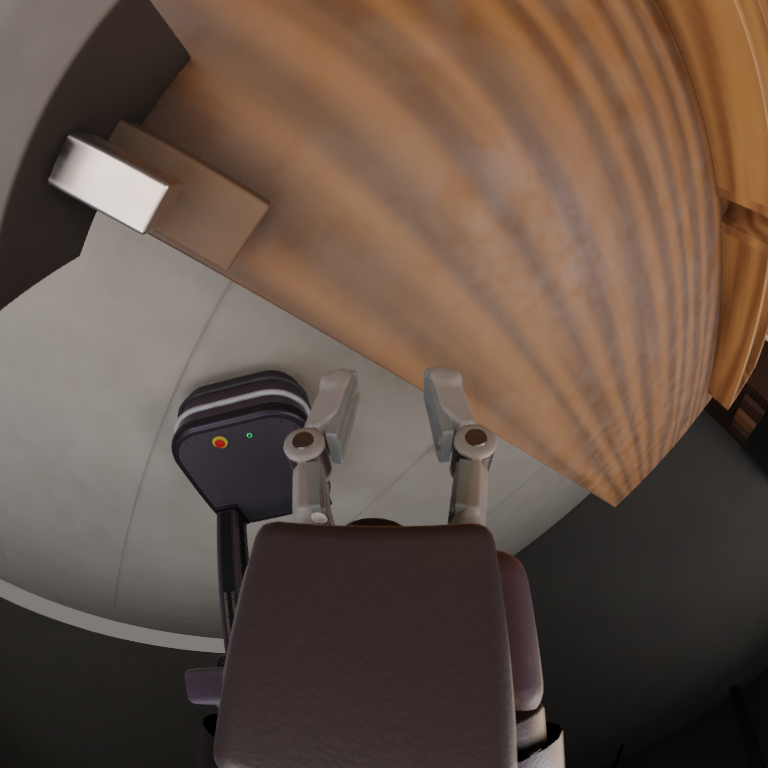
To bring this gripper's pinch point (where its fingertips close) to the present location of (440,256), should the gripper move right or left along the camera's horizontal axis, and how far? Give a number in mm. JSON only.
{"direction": "right", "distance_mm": 32}

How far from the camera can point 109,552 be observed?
1437 millimetres

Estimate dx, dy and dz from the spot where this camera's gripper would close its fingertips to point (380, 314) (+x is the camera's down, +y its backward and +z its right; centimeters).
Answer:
(-4.9, -8.1, -0.5)

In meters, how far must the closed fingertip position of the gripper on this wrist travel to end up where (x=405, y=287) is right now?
0.100

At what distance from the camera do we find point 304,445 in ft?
0.305

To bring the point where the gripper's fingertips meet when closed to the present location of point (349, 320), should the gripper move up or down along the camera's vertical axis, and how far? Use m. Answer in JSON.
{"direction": "up", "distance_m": 0.045}

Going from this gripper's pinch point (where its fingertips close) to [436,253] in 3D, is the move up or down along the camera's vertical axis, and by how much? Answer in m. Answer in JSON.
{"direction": "up", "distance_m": 0.086}

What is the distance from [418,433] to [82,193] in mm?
1553

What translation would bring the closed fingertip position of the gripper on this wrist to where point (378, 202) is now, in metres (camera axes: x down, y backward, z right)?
(-0.104, -0.039, -0.006)

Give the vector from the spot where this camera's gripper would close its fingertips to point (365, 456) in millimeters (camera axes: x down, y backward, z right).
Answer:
(340, -1423, -91)

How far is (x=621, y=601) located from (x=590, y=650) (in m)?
0.703

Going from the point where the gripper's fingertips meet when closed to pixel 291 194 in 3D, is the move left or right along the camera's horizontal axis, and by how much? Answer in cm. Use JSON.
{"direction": "left", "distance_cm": 4.9}

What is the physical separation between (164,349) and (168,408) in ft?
0.832

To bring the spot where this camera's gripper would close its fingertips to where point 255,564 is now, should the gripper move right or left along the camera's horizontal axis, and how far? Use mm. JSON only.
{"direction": "left", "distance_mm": 18}

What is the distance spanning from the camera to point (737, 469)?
2006 millimetres

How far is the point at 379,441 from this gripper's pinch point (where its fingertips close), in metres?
1.414

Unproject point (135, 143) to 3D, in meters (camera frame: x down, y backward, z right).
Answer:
(-0.100, -0.082, -0.103)

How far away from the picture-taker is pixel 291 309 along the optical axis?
0.594ft

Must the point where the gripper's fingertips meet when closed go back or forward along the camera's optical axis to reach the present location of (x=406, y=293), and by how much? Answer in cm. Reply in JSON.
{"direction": "forward", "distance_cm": 7.8}

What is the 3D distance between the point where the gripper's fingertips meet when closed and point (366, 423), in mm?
1308
